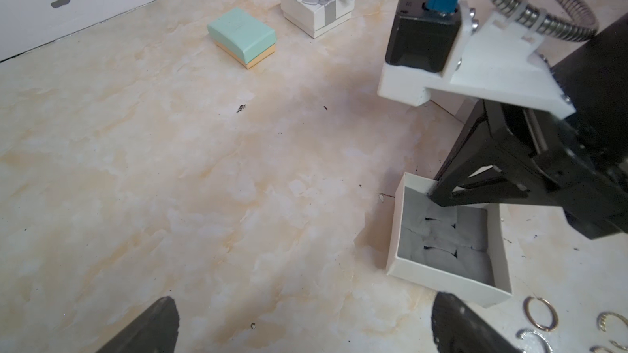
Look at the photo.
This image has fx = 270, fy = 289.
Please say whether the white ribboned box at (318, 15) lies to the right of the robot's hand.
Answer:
yep
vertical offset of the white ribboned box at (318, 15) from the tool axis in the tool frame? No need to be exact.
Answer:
up by 9 centimeters
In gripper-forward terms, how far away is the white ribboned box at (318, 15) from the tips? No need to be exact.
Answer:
33 centimeters
